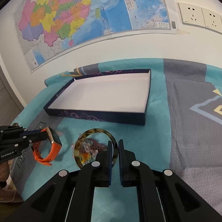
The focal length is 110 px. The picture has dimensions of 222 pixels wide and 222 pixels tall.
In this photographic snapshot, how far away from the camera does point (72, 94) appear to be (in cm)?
34.2

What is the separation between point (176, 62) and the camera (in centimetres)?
27.9

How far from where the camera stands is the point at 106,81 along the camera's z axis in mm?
341

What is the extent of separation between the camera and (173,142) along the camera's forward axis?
13.7 cm

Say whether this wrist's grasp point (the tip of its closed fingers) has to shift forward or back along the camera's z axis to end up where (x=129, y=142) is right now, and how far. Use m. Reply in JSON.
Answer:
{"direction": "forward", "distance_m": 0.035}

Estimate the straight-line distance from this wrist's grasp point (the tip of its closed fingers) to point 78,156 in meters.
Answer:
0.053

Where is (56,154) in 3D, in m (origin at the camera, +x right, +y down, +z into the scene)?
(-0.090, 0.068, 0.142)

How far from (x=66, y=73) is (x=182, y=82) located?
1.684ft

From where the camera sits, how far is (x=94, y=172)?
0.215 ft

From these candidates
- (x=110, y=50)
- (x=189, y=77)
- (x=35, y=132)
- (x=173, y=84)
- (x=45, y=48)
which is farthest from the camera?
(x=45, y=48)

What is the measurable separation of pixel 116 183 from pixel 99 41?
0.444 m

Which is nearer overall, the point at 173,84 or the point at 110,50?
the point at 173,84

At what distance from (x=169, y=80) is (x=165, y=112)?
131mm

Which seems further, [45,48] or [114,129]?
[45,48]

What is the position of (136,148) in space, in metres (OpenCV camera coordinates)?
(0.039, 0.057, 0.150)

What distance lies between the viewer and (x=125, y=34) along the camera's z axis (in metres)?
0.299

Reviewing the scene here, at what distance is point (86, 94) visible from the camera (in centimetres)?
31.7

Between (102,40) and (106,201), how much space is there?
0.464 m

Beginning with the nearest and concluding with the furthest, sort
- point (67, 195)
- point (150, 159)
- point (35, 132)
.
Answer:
1. point (67, 195)
2. point (150, 159)
3. point (35, 132)

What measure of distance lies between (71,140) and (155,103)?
19.5cm

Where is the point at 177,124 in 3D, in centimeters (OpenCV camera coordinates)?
(11.6, 2.3, 15.7)

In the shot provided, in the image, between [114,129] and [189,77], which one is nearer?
[114,129]

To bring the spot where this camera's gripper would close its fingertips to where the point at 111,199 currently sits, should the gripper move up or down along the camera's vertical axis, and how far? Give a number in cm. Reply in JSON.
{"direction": "down", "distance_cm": 7.0}

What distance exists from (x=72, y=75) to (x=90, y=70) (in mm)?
121

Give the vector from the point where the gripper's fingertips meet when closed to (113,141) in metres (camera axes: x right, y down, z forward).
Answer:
(-0.003, -0.004, 0.007)

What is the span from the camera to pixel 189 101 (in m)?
0.184

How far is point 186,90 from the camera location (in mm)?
211
